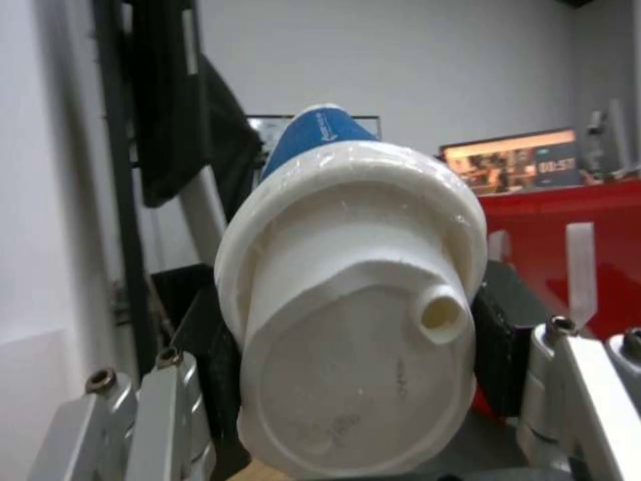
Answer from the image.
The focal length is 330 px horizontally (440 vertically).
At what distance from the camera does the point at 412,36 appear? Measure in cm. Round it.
Depth: 302 centimeters.
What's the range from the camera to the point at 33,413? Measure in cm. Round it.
Somewhere near 51 centimeters.
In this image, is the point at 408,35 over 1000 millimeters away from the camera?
yes
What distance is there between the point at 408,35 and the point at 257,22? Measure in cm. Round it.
approx 142 centimeters
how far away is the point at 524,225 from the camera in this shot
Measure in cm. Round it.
That's 55 centimeters.
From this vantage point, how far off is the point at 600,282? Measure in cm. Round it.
About 45 centimeters.
